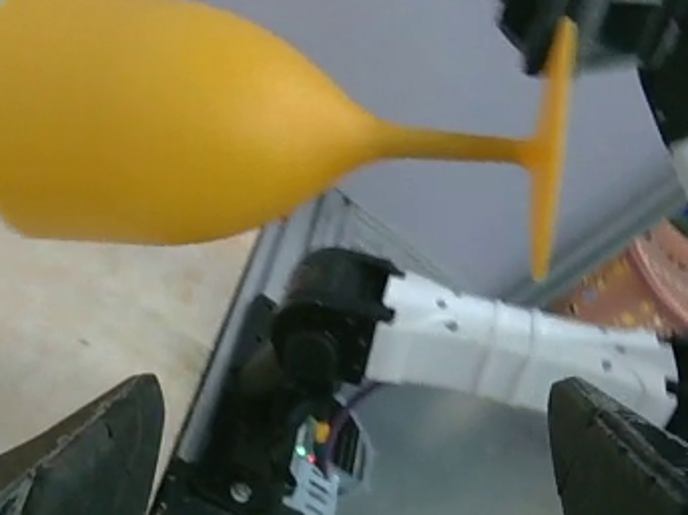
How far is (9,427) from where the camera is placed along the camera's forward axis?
1.509 feet

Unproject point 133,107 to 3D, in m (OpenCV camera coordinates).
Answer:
(-0.060, -0.042, 0.224)

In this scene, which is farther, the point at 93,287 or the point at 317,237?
the point at 317,237

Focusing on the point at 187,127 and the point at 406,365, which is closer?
the point at 187,127

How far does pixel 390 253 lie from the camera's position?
0.839 meters

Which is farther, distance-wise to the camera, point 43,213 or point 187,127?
point 43,213

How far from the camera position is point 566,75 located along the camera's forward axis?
0.211 m

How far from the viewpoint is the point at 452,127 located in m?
0.779

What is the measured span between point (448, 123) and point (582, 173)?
0.472 ft

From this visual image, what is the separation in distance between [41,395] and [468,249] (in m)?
0.511

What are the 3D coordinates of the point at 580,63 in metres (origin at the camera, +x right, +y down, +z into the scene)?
(0.073, -0.060, 0.243)

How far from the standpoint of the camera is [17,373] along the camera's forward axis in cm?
48.5

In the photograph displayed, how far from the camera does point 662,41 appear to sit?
27.8 cm

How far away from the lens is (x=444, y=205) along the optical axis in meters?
0.836

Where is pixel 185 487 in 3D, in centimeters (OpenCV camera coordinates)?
(-10.4, 15.2, 51.1)

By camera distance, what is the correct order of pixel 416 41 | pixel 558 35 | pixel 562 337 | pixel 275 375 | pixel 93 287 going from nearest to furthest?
pixel 558 35 → pixel 562 337 → pixel 275 375 → pixel 93 287 → pixel 416 41

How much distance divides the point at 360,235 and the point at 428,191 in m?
0.085

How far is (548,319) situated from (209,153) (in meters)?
0.338

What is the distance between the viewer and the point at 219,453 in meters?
0.532

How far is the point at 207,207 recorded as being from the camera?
0.236m

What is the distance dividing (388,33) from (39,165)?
545mm

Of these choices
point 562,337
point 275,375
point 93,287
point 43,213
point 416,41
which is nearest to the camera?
point 43,213

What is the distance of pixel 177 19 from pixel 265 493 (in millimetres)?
378
